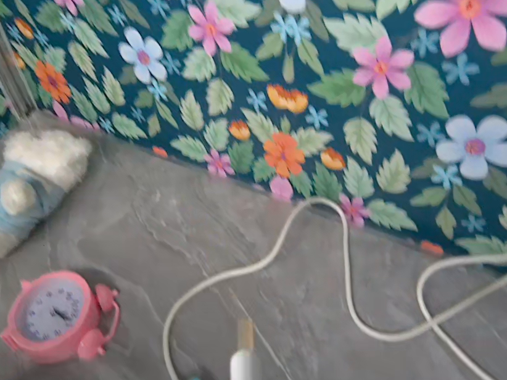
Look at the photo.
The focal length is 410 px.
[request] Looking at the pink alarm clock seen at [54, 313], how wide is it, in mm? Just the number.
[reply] 136
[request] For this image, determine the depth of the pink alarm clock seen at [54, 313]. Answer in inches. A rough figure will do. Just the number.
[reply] 22
